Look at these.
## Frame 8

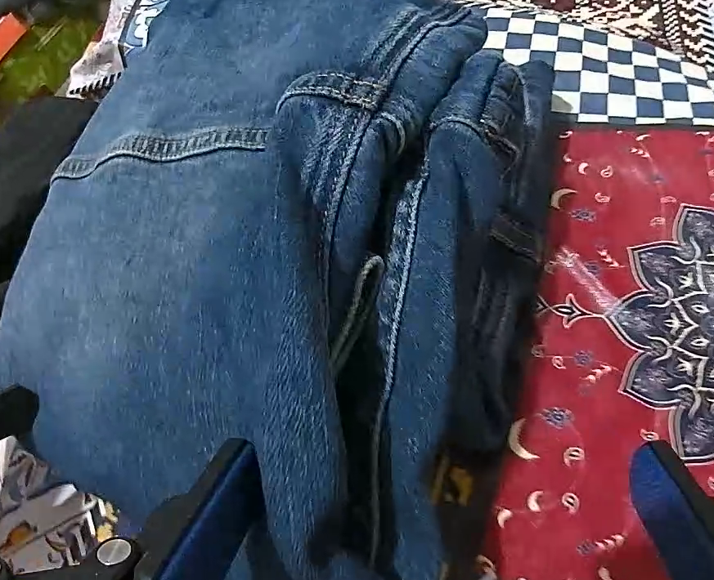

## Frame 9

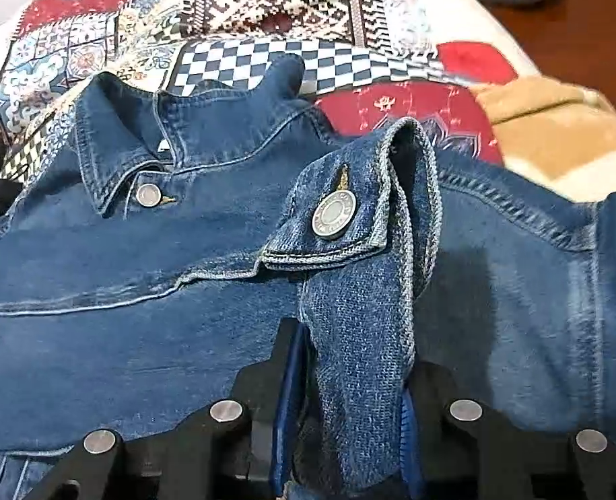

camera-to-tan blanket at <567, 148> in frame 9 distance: 215mm
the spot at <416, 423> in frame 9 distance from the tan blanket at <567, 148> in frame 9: 219mm
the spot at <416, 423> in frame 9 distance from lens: 75mm
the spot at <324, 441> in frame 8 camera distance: 112mm
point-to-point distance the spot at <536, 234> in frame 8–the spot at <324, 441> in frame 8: 121mm
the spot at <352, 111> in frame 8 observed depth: 150mm
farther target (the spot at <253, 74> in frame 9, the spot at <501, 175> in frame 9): the spot at <253, 74> in frame 9
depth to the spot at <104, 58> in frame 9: 530mm
